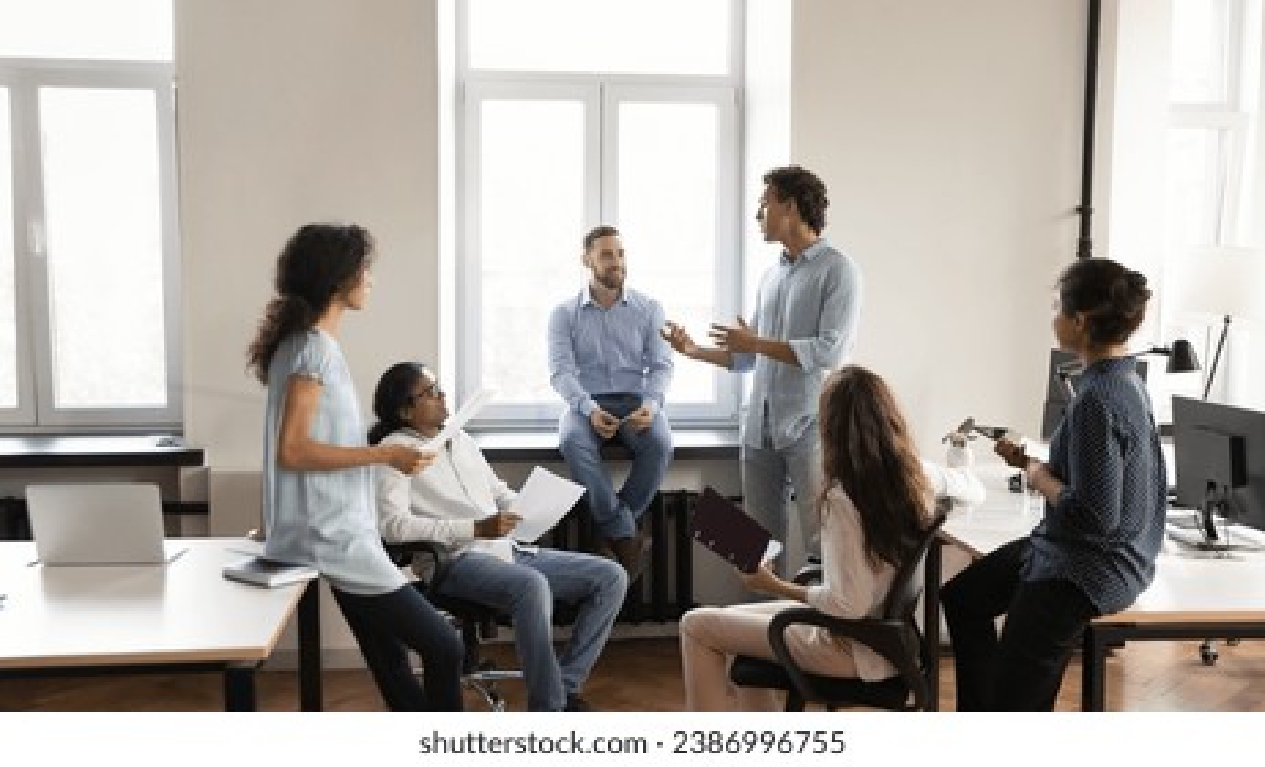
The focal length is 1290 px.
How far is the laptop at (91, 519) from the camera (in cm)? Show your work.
Edges: (30, 524), (163, 524)
Actual size ≈ 31.3 cm
Apparent size = 163 − 30 = 133 px
Depth = focal length × actual size ÷ apparent size = 1290 × 31.3 ÷ 133 = 303.6 cm
